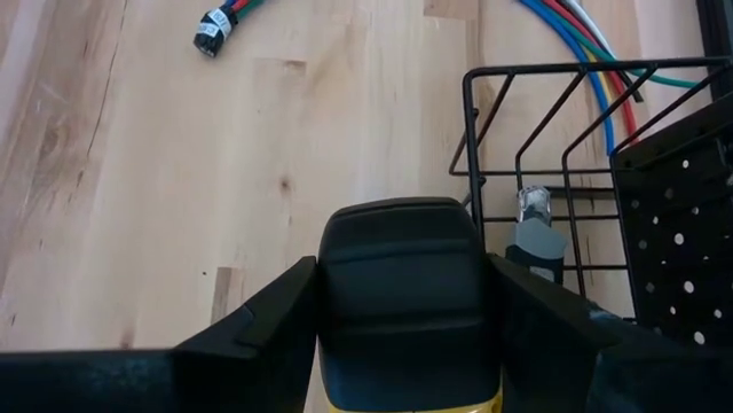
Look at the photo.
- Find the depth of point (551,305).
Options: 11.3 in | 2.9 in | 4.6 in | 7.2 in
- 2.9 in
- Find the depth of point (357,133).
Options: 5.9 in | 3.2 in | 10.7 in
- 10.7 in
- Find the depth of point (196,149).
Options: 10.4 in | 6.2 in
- 10.4 in
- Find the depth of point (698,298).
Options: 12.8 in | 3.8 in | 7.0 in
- 7.0 in
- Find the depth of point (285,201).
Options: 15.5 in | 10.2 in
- 10.2 in
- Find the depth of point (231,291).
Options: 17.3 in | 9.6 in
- 9.6 in
